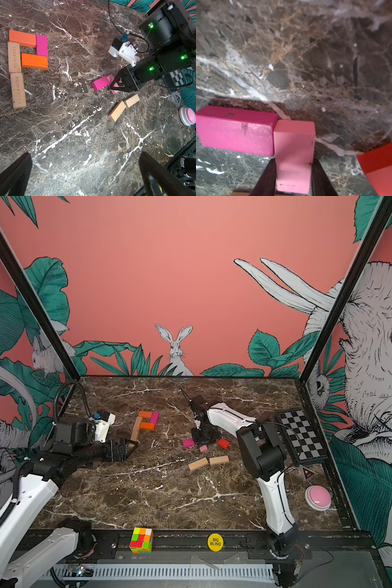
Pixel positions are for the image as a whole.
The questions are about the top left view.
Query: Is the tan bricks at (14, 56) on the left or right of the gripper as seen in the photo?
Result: Left.
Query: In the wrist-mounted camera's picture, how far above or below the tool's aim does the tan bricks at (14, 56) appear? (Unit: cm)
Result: 4.7 cm up.
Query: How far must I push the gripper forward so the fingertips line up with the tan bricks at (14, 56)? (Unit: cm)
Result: 20.5 cm.
